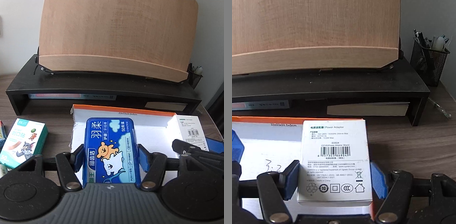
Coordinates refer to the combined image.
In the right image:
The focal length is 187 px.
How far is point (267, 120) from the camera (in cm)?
25.9
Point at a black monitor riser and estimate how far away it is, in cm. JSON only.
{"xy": [297, 91], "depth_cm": 26.0}
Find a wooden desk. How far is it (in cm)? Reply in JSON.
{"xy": [432, 143], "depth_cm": 28.1}
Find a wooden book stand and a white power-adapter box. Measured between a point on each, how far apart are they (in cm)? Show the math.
Wooden book stand: at (295, 19), depth ≈ 26.2 cm
White power-adapter box: at (335, 161), depth ≈ 13.4 cm
Gap in the image plane ≈ 19.9 cm
Depth gap = 26.2 − 13.4 = 12.8 cm
Straight-line distance = √(gap in the image plane² + depth gap²) = √(19.9² + 12.8²) = 23.7 cm
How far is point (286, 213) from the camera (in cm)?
5.9
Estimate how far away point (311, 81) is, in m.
0.277
